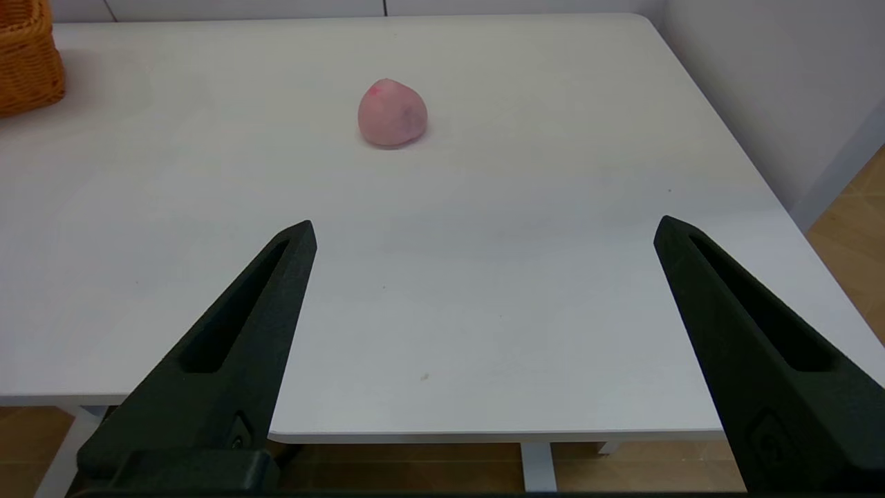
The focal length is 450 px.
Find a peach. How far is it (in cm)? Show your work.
Position in the image: (393, 112)
Endpoints: (357, 113), (427, 113)
Apparent size = 427 − 357 = 70 px
Physical size ≈ 6.5 cm
Depth = focal length × physical size ÷ apparent size = 450 × 6.5 ÷ 70 = 41.8 cm
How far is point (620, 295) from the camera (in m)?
0.307
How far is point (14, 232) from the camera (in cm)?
35.7
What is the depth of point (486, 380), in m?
0.269
